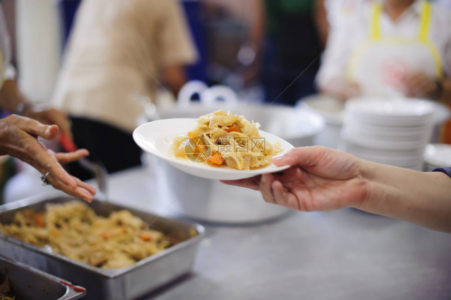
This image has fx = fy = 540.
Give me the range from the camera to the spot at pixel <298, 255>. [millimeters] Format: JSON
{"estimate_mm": 1037}
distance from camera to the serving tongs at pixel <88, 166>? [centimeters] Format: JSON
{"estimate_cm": 104.3}
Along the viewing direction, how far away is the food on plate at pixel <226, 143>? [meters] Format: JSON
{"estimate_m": 0.784}
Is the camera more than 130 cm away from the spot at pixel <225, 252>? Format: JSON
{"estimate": false}
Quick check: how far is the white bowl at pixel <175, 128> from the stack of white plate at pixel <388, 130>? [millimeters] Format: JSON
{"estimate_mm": 492}
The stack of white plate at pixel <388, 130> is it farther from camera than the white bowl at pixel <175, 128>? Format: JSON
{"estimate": true}
